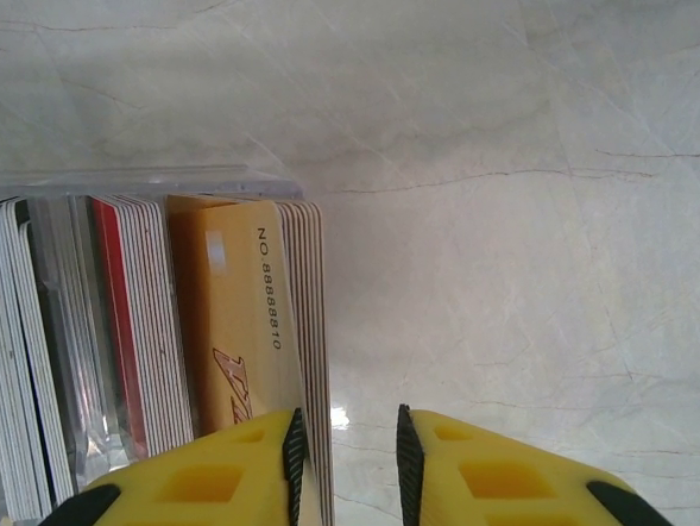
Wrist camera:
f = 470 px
Quick one: depth of point (473, 108) in cm? Leave out the unit.
16

Could you check which is nearer to the camera, point (169, 370) or point (289, 301)?
point (289, 301)

The orange card near (234, 317) from point (289, 301), distance in cm? Leave out the unit.
2

Guess how far the orange card near (234, 317) is from the lens. (Unit: cm) Leave out the unit.
10

